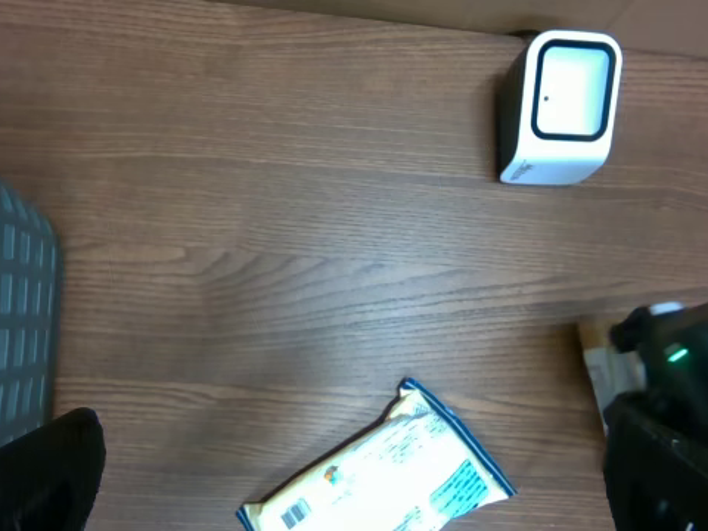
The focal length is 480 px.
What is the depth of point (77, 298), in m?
0.431
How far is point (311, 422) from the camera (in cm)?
43.8
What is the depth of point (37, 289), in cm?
36.1
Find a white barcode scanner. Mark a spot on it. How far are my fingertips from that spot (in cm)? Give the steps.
Where the fingertips would meet: at (341, 436), depth ≈ 9.5 cm
White barcode scanner: at (558, 90), depth ≈ 41.7 cm
Ahead = object depth - fingertip depth = 41.7 - 9.5 = 32.2 cm
Right of the fingertips ≈ 18.6 cm
Down from the fingertips ≈ -18.8 cm
Total distance = sqrt(ahead^2 + right^2 + down^2) = sqrt(32.2^2 + 18.6^2 + (-18.8)^2) = 41.7 cm
